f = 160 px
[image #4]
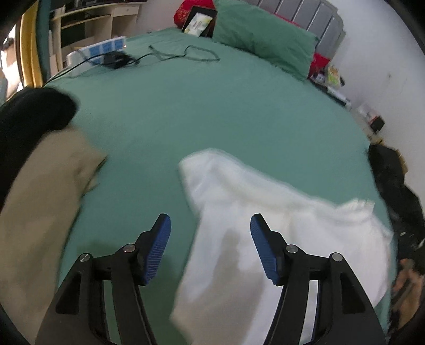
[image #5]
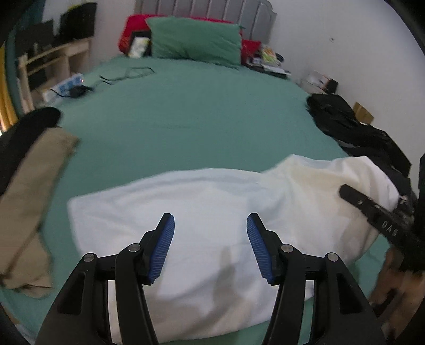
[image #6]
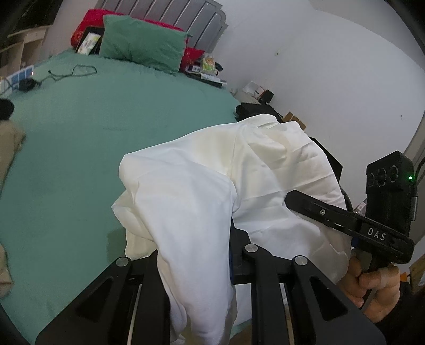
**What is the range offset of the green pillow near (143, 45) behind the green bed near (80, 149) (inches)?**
20.5 in

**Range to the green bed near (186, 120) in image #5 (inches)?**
14.0 in

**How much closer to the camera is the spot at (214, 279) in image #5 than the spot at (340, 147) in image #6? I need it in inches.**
48.7 in

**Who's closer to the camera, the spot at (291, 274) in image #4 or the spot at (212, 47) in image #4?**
the spot at (291, 274) in image #4

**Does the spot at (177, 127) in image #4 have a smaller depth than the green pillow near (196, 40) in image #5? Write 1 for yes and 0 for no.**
1

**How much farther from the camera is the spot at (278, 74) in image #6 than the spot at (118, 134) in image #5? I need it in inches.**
64.4 in

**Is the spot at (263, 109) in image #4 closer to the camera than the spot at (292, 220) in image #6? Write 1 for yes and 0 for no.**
0

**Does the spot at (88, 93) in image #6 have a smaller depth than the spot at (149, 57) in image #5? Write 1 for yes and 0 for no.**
1

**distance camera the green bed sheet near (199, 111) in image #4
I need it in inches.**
10.3 in

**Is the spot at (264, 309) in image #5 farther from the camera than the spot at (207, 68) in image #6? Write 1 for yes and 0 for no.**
0

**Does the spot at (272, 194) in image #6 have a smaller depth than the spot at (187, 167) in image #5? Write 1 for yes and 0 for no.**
1

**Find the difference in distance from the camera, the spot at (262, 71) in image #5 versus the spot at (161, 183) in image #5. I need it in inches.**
30.6 in

